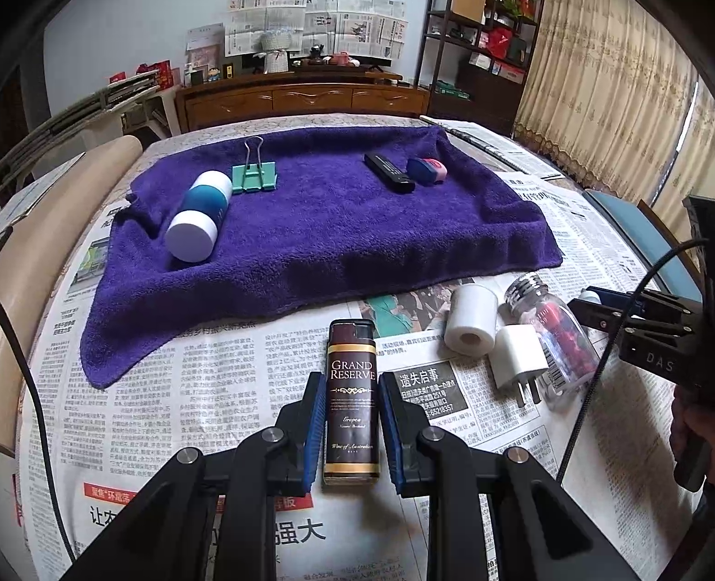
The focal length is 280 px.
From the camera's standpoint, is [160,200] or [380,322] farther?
[160,200]

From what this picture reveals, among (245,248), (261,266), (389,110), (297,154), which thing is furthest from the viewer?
(389,110)

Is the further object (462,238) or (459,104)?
(459,104)

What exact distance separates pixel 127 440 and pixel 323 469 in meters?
0.11

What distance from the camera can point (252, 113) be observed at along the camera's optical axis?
5.133 feet

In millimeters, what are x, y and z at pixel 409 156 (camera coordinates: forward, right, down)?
(309, 63, -161)

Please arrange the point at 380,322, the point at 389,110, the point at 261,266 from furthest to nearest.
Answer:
the point at 389,110 > the point at 380,322 > the point at 261,266

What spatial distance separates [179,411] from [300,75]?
2037 millimetres

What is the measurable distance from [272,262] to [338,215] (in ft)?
0.32

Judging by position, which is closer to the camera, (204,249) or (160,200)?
(204,249)

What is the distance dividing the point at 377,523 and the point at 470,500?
2.77 inches

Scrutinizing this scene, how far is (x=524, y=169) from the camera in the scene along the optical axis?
37.5cm

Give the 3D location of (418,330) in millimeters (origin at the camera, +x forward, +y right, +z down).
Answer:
(158, 35, 23)

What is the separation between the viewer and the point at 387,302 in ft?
0.55

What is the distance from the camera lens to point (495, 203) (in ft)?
0.76

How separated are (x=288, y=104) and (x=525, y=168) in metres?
1.78

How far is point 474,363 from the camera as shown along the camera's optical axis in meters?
0.15

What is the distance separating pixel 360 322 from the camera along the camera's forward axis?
13.3 centimetres

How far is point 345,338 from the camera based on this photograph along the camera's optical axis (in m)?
0.13

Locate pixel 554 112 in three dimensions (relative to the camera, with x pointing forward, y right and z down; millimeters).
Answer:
(1649, 1731, -1610)

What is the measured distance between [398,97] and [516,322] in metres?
2.15

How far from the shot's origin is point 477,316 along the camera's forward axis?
13.5 cm

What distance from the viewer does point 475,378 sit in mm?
141
